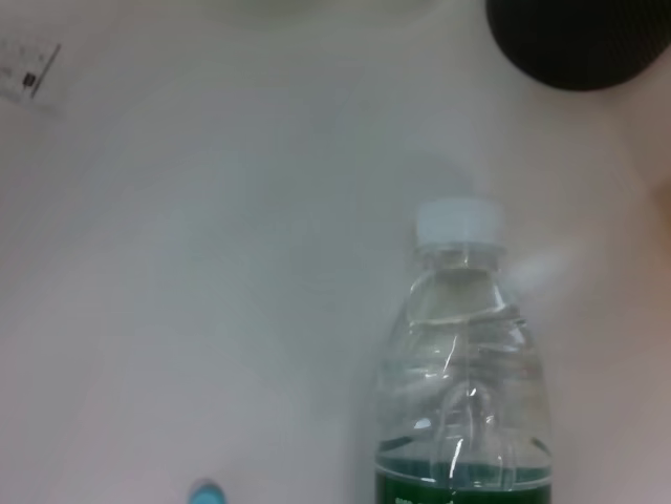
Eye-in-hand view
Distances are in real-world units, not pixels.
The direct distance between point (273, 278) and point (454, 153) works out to 9 centimetres.
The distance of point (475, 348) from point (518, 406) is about 3 centimetres.
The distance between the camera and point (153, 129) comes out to 27 centimetres.
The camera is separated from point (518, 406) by 24 centimetres.
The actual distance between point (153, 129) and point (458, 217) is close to 14 centimetres.
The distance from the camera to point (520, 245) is 26 centimetres.
